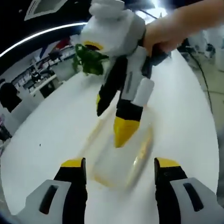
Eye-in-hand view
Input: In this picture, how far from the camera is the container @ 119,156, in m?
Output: ~0.215 m
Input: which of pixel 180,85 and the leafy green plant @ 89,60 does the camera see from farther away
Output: The leafy green plant @ 89,60
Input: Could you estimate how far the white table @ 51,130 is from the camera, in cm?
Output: ~38.8 cm
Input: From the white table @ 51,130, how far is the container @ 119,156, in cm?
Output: ~34.0 cm
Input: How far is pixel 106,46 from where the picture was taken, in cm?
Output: ~9.5 cm
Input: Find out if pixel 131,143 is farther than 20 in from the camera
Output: No
